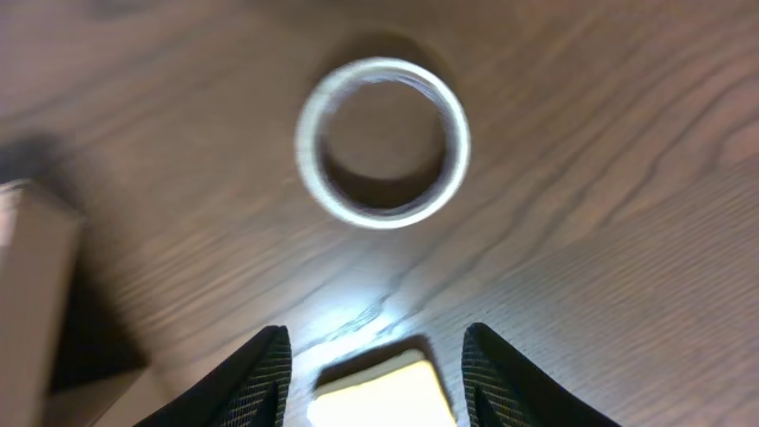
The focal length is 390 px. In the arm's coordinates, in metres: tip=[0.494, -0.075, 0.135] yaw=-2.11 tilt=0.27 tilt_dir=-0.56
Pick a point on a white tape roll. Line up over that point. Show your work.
White tape roll: at (307, 150)
Where the gripper would land: (375, 229)
Gap right in the image ≈ -0.038 m
Gap up in the image ≈ 0.048 m
Image right, in the arm's axes = (cos(yaw), sin(yaw)) = (cos(-2.11), sin(-2.11)) = (-0.513, -0.858)
Image up, in the arm's axes = (-sin(yaw), cos(yaw)) = (0.858, -0.513)
Move = gap right * image right + gap up * image up = -0.038 * (-0.513, -0.858) + 0.048 * (0.858, -0.513) = (0.061, 0.008) m
Goal = tip + move = (0.494, -0.075) + (0.061, 0.008) = (0.555, -0.067) m
Length of the move = sqrt(0.061^2 + 0.008^2) = 0.062 m
Lined up to begin with (within 0.02 m)? 0.062 >= 0.02, so no
